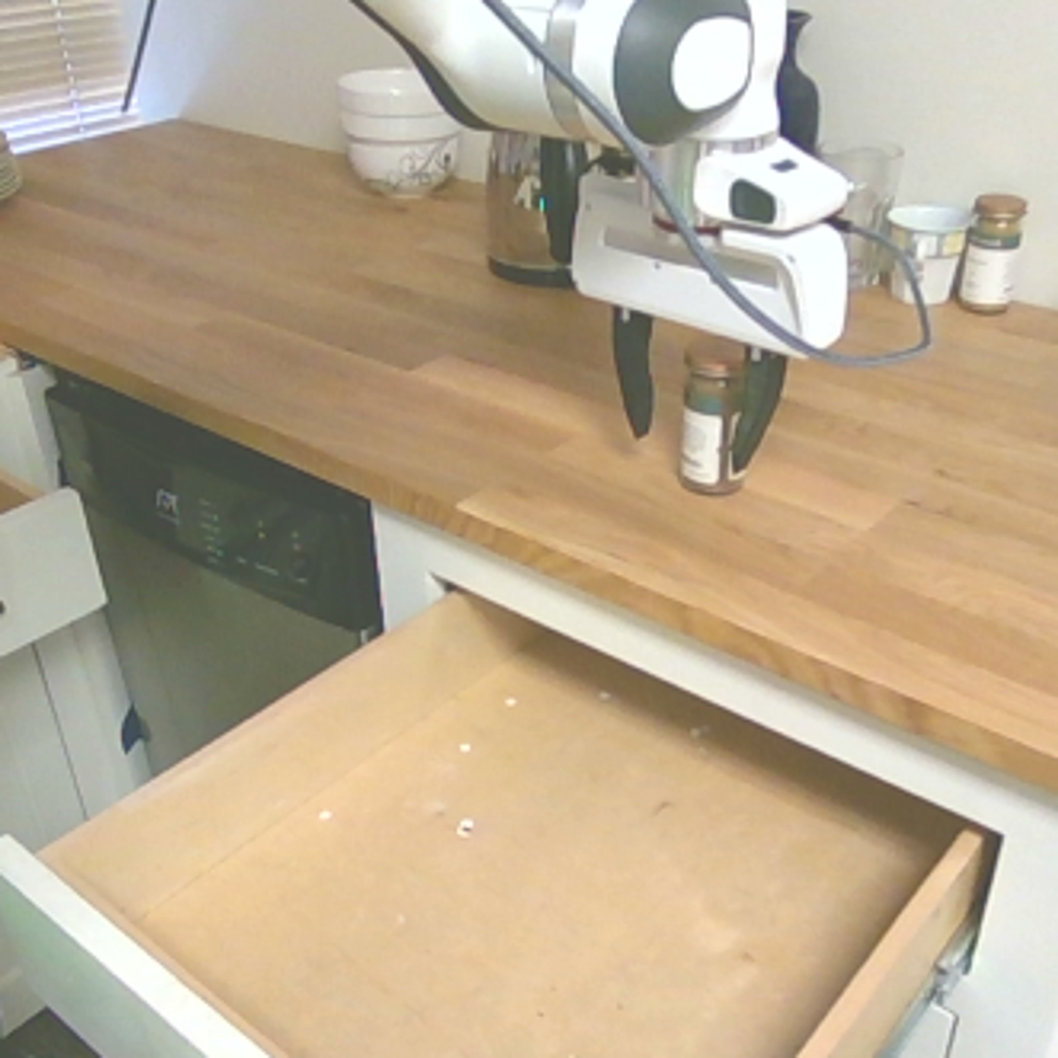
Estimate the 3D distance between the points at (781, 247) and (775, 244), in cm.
0.4
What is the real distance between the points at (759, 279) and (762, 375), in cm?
6.5
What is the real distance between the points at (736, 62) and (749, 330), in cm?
16.9
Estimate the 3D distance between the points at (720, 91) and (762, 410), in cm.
22.0
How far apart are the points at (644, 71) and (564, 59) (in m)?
0.04
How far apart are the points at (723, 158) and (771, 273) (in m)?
0.07
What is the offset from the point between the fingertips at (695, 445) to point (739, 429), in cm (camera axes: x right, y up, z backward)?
2.4, 0.6, 4.9
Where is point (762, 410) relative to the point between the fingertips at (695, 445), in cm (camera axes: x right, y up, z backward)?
3.7, 1.8, 5.7
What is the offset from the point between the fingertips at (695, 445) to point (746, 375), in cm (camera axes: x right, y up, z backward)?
2.5, 3.9, 7.0
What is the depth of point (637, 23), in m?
0.62
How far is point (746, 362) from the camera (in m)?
0.80
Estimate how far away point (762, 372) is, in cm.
79.6
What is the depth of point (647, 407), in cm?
88.6
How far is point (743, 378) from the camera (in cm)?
80.9
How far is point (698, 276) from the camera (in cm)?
79.2
